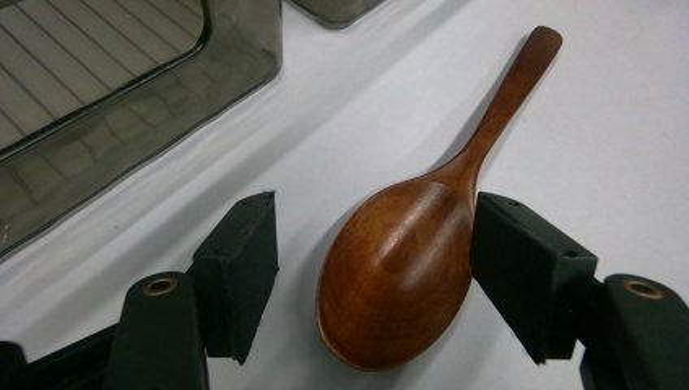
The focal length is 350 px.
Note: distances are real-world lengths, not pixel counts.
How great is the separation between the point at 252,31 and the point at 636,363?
5.12 inches

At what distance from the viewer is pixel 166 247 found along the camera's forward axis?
113 mm

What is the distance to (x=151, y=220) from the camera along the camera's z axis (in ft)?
0.382

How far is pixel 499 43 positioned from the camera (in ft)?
0.584

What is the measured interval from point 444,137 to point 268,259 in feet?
0.303

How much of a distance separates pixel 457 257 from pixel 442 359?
0.033 m

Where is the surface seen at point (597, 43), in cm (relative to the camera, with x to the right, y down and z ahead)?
(13.5, -8.2, 18.7)

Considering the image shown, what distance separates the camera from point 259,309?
8.2 cm

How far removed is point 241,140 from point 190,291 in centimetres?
8.3

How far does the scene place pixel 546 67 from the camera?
0.545 ft

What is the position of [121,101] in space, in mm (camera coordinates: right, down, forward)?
(-64, -27, 100)

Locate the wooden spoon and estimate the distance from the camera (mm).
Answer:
(407, 268), 92 mm

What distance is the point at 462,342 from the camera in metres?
0.109

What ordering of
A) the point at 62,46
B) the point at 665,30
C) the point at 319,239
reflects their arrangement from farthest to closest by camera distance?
1. the point at 665,30
2. the point at 62,46
3. the point at 319,239

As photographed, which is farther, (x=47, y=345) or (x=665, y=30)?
(x=665, y=30)

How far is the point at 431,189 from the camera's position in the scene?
0.104m

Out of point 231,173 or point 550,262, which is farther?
point 231,173

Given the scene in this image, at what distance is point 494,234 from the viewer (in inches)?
3.33
